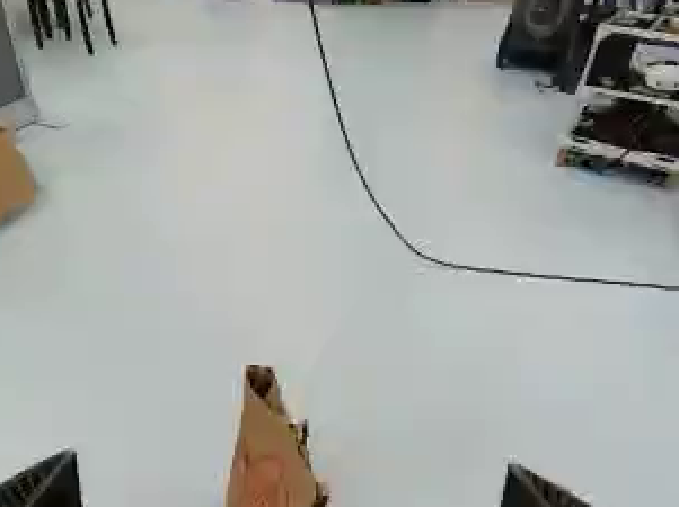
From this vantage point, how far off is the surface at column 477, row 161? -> 10 feet.
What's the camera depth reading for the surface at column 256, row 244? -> 7 feet.
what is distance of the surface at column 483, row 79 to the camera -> 14 feet.
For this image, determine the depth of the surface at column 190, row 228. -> 7 feet.
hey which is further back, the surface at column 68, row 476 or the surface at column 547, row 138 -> The surface at column 547, row 138.
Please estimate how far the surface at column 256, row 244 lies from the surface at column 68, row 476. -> 6 feet.
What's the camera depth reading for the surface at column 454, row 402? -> 5 feet.
